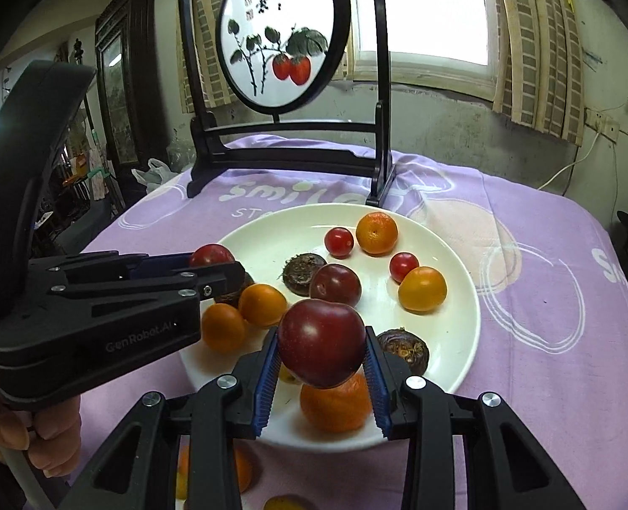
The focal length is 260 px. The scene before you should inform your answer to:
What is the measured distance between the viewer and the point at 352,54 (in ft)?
2.46

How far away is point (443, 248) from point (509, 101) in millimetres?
706

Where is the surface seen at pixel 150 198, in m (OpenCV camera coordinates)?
(-0.330, -0.118, 0.442)

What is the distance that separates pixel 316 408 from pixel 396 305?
0.399 ft

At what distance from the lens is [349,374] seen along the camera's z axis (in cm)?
9.8

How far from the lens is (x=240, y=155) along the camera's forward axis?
44.5cm

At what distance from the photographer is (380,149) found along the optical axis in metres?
0.32

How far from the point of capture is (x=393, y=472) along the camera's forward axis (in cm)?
11.8

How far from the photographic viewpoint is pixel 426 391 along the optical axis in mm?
67

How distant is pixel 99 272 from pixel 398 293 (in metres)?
0.22

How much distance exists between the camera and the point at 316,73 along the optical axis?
0.27 m

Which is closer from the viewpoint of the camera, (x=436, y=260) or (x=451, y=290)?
(x=451, y=290)

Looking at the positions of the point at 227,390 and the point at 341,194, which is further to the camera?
the point at 341,194

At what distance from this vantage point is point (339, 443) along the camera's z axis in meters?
0.11

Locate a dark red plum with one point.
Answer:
(322, 342)

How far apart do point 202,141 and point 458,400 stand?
1.759 feet

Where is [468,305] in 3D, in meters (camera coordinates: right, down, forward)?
(0.125, 0.039, 0.181)

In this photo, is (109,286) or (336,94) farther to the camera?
(336,94)
